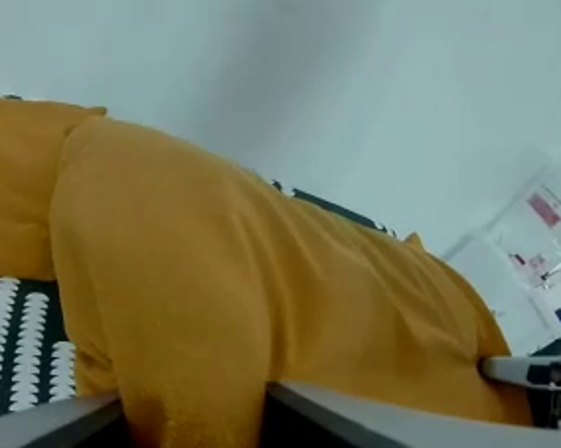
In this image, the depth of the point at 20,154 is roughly 380 millimetres.
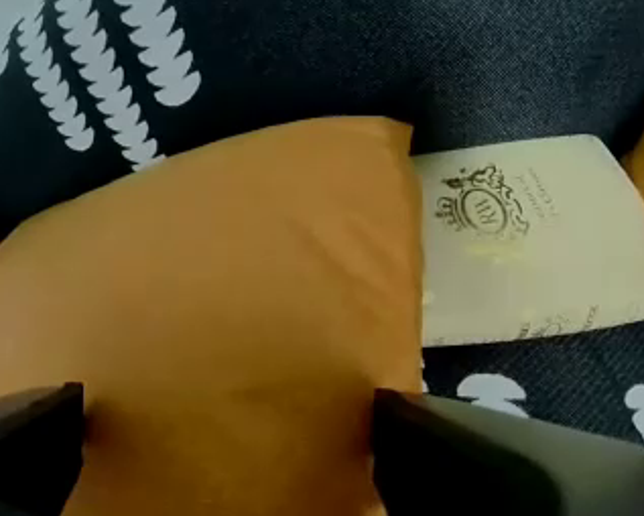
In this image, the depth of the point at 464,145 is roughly 266 millimetres.
